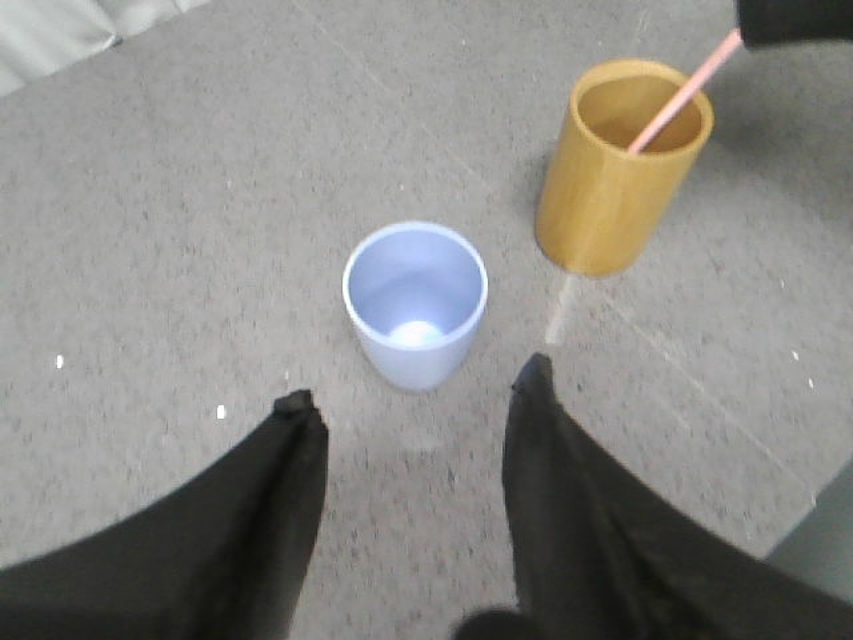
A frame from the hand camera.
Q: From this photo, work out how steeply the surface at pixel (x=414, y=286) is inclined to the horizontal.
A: 88°.
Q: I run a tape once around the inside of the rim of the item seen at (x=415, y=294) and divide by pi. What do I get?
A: 71 mm.
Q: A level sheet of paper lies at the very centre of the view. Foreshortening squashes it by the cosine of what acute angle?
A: 26°.
